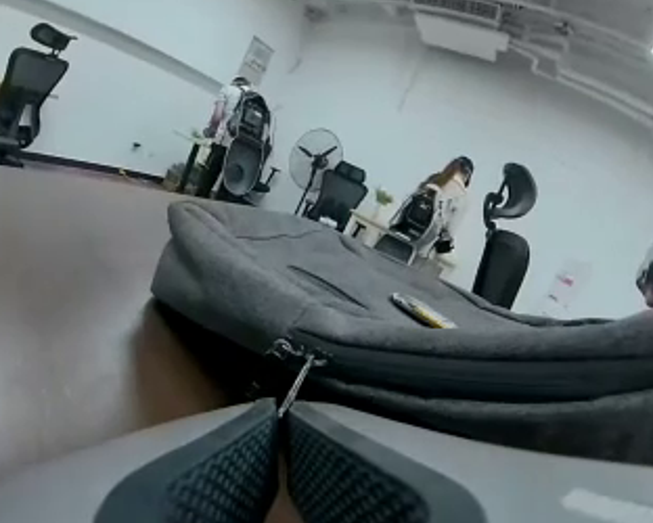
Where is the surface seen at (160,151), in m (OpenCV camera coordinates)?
(-1.911, -1.297, 3.232)

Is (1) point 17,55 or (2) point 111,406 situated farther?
(1) point 17,55

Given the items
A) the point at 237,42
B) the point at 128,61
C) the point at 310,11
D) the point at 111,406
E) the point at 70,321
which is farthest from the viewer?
the point at 310,11

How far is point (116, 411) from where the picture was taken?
0.454 ft

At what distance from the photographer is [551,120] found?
9.841ft

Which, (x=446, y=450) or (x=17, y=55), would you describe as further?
(x=17, y=55)

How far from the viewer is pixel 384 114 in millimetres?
3639

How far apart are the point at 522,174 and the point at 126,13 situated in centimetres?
333.7

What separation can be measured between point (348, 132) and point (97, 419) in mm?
4068

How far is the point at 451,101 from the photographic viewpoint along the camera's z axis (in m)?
3.37

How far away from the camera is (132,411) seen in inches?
5.69

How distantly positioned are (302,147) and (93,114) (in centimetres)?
240.6

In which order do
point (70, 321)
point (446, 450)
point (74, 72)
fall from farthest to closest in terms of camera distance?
point (74, 72), point (70, 321), point (446, 450)

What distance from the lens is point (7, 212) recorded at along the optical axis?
22.3cm

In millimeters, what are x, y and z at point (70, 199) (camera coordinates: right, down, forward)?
(-329, -80, 323)

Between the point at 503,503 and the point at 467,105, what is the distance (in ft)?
13.28

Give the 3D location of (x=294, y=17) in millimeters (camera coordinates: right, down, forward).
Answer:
(-340, -3336, 3656)

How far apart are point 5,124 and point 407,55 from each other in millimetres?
4137

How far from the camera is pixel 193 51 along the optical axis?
9.375 ft

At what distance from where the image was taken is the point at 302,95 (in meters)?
4.02

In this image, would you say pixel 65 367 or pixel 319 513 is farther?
pixel 65 367

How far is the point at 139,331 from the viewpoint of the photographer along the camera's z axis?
0.20 metres

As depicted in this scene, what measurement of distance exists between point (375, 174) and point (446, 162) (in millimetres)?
819
